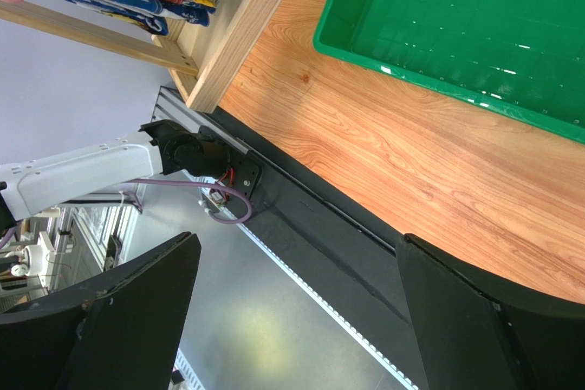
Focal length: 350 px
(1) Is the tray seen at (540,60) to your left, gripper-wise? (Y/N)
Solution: N.
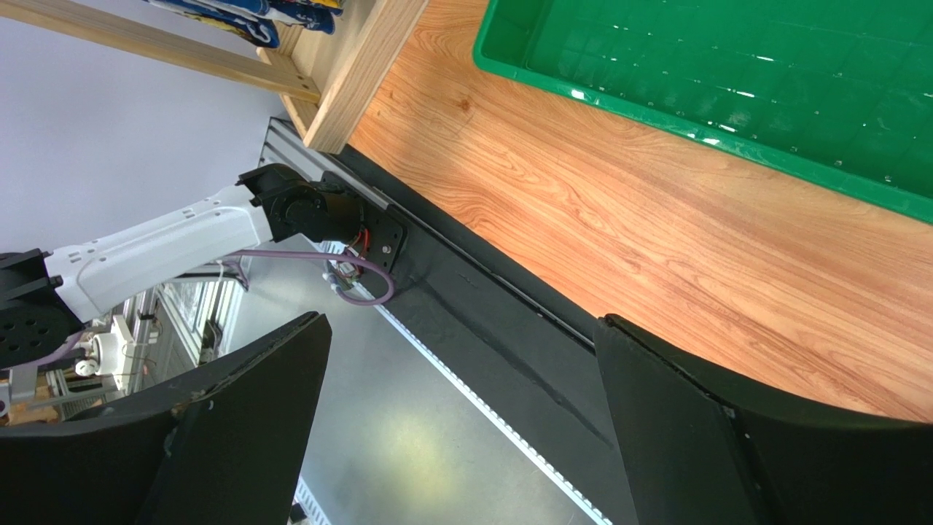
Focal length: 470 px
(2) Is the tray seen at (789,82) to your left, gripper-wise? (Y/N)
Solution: N.
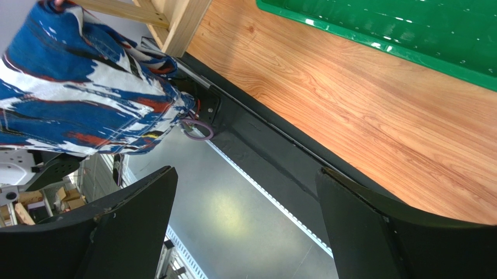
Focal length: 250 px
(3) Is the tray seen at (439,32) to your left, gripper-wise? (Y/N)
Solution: N.
